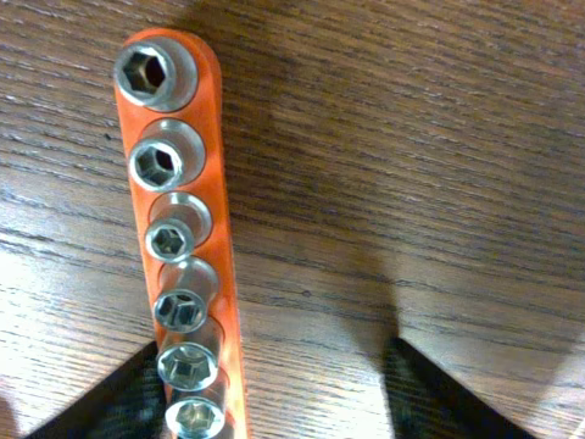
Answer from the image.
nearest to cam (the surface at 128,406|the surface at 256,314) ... surface at 128,406
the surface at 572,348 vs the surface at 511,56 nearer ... surface at 511,56
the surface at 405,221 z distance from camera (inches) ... 3.4
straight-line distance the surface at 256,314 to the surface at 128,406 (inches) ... 1.3
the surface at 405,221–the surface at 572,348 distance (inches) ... 2.2
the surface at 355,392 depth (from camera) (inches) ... 4.0
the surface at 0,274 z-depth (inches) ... 3.4
